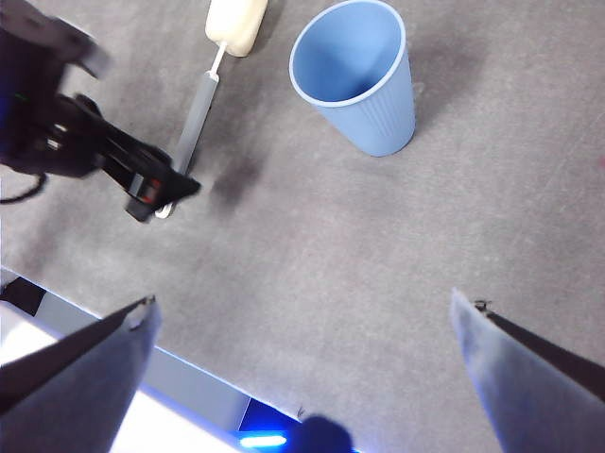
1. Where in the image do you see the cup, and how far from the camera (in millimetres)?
(354, 79), 360 mm
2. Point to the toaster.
I can't spot any toaster.
